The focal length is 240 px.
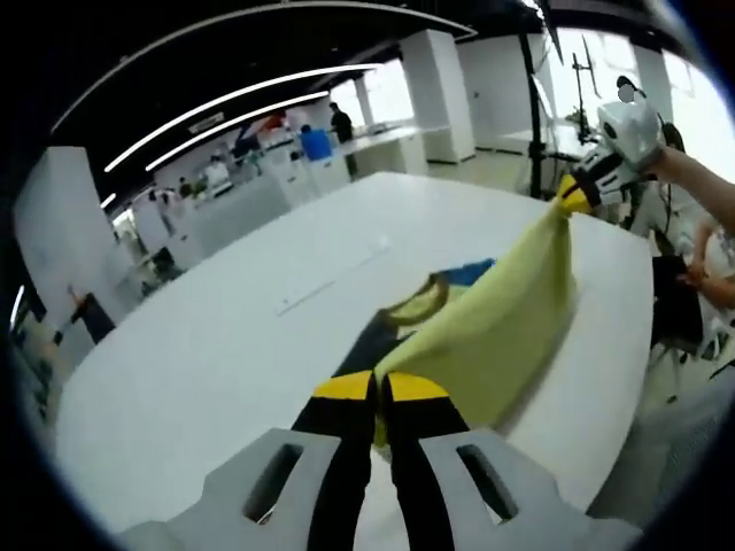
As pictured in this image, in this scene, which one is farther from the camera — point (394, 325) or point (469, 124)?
point (469, 124)

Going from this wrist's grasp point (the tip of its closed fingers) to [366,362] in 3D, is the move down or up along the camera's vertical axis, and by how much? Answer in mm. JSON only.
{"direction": "down", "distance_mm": 74}

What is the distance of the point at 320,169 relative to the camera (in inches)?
87.50

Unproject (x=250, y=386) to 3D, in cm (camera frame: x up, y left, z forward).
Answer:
(-18.3, 20.0, 31.6)

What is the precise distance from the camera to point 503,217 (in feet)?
1.831

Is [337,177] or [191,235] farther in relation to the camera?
[337,177]

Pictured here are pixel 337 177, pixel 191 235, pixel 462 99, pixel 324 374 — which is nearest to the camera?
pixel 324 374

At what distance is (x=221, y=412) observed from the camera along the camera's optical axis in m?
0.276

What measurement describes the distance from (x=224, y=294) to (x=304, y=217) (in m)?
0.434

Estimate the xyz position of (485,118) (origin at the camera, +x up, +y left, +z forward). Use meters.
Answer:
(2.993, -2.122, 3.808)

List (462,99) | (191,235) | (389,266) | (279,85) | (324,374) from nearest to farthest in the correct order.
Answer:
1. (324,374)
2. (389,266)
3. (191,235)
4. (462,99)
5. (279,85)

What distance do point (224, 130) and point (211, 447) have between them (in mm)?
6766

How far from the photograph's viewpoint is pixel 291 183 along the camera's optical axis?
2.096 metres

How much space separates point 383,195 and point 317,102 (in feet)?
20.896

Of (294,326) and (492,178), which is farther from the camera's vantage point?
(492,178)

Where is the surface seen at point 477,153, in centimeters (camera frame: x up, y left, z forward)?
(237.1, -201.3, 425.3)

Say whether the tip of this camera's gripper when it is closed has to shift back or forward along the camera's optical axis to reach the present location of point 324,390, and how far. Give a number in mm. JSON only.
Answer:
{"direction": "back", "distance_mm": 35}

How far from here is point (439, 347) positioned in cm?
12.5

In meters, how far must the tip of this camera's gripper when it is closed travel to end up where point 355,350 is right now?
0.223

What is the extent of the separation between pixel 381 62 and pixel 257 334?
20.161 feet

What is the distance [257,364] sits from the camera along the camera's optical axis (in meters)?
0.351

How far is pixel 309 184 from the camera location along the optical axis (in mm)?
2201

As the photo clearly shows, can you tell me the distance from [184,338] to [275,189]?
196.2cm

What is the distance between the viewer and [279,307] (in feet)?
1.527

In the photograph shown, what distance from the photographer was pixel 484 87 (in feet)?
11.156

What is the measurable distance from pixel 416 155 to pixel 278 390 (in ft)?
10.351

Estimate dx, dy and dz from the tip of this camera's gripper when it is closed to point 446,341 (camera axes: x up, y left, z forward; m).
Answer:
(0.011, -0.040, 0.003)
